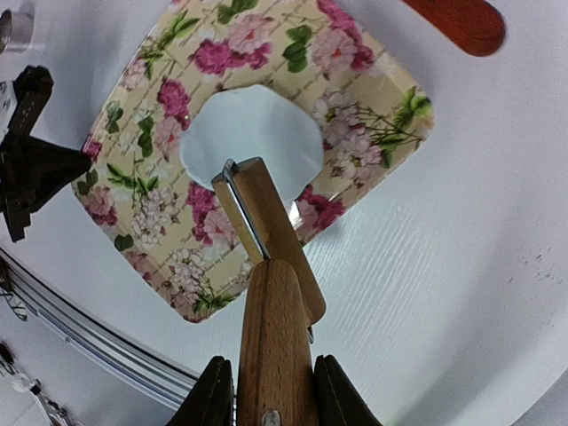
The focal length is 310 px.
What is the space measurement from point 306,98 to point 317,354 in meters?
0.24

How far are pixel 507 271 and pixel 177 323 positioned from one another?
0.34 meters

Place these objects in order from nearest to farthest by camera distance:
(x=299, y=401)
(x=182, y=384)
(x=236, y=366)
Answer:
(x=299, y=401) → (x=236, y=366) → (x=182, y=384)

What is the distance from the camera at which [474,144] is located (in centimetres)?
18.9

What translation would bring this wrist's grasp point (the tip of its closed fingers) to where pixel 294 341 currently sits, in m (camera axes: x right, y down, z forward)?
(0.003, -0.008, 0.003)

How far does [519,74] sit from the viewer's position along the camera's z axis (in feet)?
0.53

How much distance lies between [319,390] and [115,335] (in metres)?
0.40

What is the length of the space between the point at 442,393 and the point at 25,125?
0.47 m

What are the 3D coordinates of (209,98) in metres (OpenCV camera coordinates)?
(-0.055, -0.092, 0.228)

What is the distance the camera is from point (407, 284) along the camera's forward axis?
0.778ft

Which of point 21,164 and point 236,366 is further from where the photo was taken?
point 236,366

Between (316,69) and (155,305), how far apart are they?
29.4 centimetres

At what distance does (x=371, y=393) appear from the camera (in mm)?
287

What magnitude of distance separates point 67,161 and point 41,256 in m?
0.24

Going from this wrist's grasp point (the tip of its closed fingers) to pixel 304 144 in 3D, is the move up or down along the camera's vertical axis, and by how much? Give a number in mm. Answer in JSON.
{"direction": "up", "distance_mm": 103}

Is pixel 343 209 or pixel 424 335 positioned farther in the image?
pixel 424 335

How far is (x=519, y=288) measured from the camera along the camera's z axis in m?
0.21

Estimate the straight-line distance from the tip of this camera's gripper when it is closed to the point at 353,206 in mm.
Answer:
158

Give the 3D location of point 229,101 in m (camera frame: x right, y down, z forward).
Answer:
(-0.037, -0.085, 0.221)

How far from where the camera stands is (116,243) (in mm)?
295

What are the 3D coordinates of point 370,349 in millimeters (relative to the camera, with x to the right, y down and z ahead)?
(90, 131, 268)

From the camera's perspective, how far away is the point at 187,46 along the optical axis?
0.717ft

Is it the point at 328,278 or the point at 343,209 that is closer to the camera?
the point at 343,209

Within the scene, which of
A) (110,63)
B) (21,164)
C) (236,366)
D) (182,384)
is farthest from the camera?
(182,384)

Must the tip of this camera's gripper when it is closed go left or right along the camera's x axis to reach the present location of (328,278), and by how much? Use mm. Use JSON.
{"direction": "right", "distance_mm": 41}

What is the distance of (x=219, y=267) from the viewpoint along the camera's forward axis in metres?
0.28

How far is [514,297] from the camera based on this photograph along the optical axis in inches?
8.39
